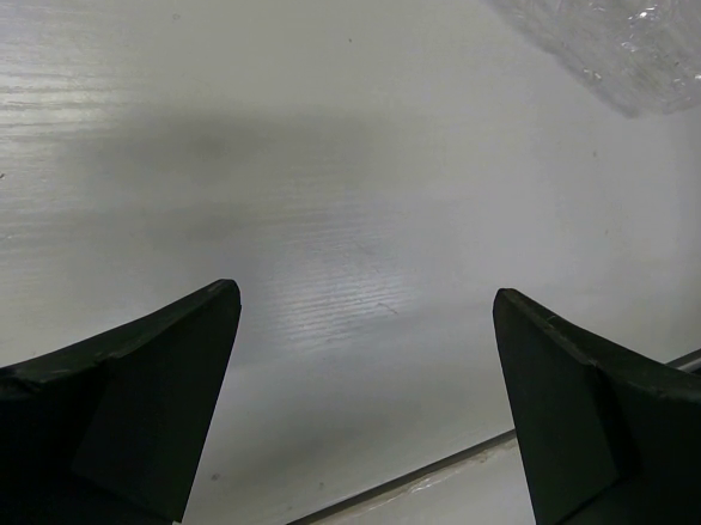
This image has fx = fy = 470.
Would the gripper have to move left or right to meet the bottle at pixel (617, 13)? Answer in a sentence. Relative to the gripper, the bottle at pixel (617, 13) is on the right.
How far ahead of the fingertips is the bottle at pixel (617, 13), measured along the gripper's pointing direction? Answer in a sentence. Depth-wise, along the approach, the bottle at pixel (617, 13) lies in front of the fingers by 24.1 centimeters.
